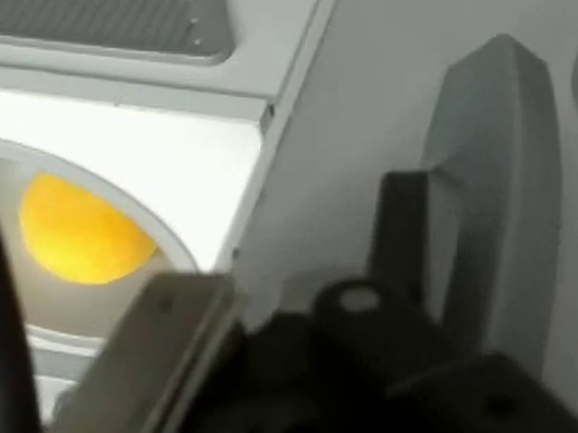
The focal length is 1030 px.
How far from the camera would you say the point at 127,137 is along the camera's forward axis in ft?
1.359

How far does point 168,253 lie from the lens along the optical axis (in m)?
0.472

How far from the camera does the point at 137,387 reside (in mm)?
111

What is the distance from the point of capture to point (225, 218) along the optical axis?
43.7 cm

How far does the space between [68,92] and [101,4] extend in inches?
1.88

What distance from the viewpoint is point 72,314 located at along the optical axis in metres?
0.556

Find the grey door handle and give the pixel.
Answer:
(509, 173)

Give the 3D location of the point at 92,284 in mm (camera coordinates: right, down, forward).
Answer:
(-94, 32, 540)

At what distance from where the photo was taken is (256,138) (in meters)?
0.392

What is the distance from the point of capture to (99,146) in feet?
1.393

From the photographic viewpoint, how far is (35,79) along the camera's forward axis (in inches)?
16.21

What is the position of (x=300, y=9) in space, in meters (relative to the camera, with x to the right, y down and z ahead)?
(0.005, -0.085, 0.423)
